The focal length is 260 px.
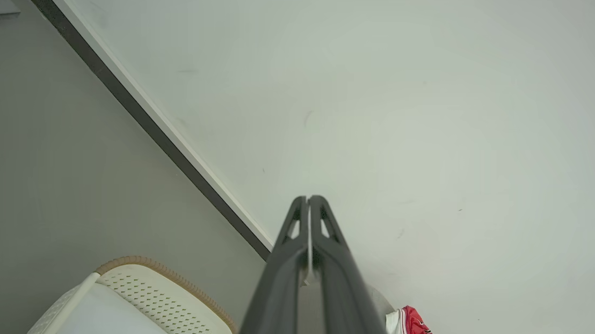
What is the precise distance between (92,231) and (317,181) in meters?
0.480

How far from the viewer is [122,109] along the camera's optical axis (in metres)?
0.622

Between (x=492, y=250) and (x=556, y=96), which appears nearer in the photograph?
(x=556, y=96)

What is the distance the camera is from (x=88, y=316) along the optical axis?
13.77 inches

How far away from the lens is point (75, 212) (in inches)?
17.79

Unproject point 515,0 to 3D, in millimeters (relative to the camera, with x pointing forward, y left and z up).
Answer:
(437, -372, 286)

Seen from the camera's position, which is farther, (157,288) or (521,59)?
(521,59)

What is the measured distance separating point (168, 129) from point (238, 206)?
0.884 feet

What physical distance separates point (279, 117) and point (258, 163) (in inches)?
5.41

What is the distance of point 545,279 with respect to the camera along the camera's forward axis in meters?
0.747

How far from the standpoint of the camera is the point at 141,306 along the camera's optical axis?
0.435m

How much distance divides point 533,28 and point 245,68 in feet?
1.766

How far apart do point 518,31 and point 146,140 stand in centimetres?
80.9

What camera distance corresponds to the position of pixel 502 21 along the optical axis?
454 millimetres

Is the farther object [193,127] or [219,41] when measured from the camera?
[193,127]

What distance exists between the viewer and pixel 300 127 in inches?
23.87

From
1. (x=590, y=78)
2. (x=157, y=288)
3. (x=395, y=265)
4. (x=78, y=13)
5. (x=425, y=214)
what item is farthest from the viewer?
(x=395, y=265)

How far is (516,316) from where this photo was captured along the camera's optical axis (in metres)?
0.856

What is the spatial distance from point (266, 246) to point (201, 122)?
16.24 inches

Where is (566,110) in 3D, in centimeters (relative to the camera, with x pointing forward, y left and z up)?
(50.7, -54.7, 11.6)

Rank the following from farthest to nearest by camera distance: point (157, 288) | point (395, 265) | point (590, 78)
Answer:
point (395, 265) > point (590, 78) > point (157, 288)

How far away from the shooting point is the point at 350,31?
1.635 feet

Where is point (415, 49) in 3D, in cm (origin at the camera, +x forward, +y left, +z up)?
(49.8, -22.3, 22.2)
